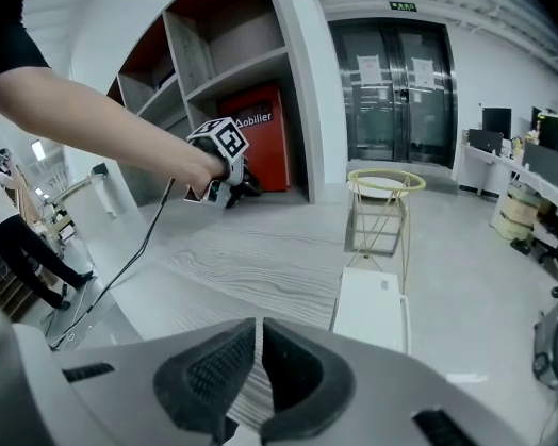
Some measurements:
- How far does the spot at pixel x=283, y=163 lie from the point of view of this shot?
1: 392 mm
2: 265 mm
- 1: 392 mm
- Does the spot at pixel x=314, y=241 sit beyond the 100 mm mark from the camera?
1: Yes
2: No
- 1: Yes
- Find out if the spot at pixel x=146, y=266 is farther than 90 mm from the camera
1: No
2: Yes
- 2: Yes
- What's the depth to the white box seen at x=373, y=308?
1: 545 mm
2: 1180 mm
- 1: 545 mm
- From the camera, how far is the spot at pixel x=182, y=172?
1: 227 mm
2: 479 mm
- 1: 227 mm
- When you look at this photo, can you tell me which of the two, the spot at pixel x=258, y=308 or the spot at pixel x=309, y=102, is positioned farther away from the camera that took it?
1: the spot at pixel x=258, y=308
2: the spot at pixel x=309, y=102
- 2: the spot at pixel x=309, y=102
